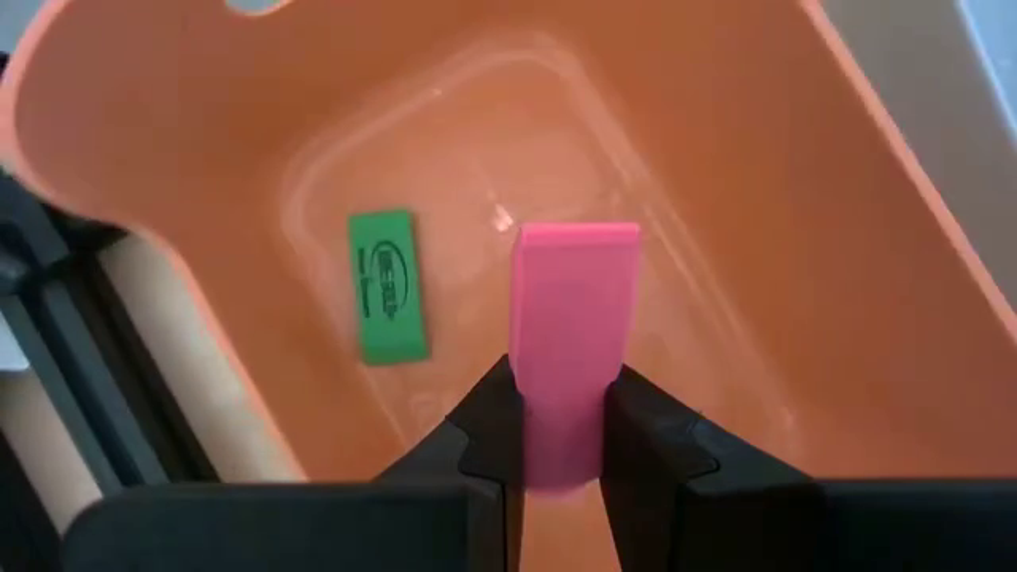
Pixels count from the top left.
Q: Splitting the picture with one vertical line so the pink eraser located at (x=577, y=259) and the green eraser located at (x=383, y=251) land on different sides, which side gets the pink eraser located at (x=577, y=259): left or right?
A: right
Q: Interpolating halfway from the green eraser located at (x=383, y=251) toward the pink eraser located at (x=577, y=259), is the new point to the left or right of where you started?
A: right
